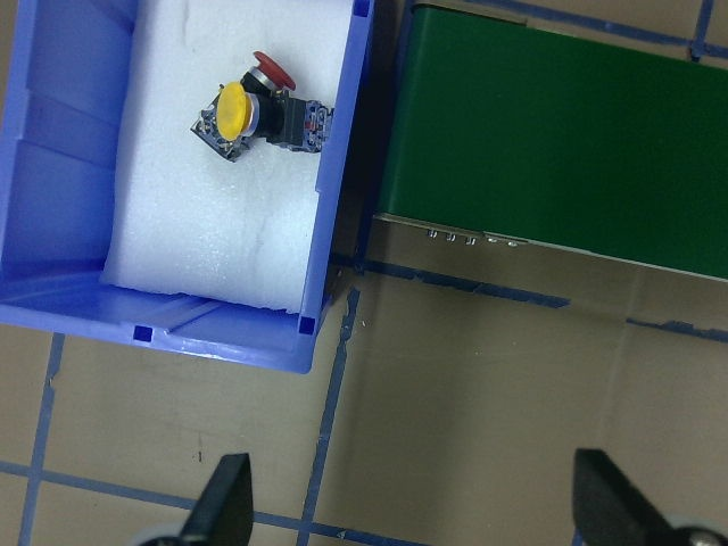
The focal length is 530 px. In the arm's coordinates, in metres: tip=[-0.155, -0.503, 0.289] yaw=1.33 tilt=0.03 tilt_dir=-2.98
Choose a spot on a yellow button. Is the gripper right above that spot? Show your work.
Yellow button: at (233, 102)
Where the gripper would land: (386, 317)
Error right in the picture ≈ -0.107 m
Error up in the picture ≈ 0.162 m
Picture right, in the arm's axes = (cos(yaw), sin(yaw)) = (cos(1.33), sin(1.33)) = (0.238, 0.971)
Picture up, in the arm's axes = (-sin(yaw), cos(yaw)) = (-0.971, 0.238)
Move = error right · picture right + error up · picture up = -0.107 · (0.238, 0.971) + 0.162 · (-0.971, 0.238) = (-0.183, -0.065) m
New position = tip + move = (-0.155, -0.503) + (-0.183, -0.065) = (-0.338, -0.568) m
Distance to move = √((-0.183)² + (-0.065)²) = 0.194 m
Lined up (within 0.02 m)? 0.194 ≥ 0.02, so no
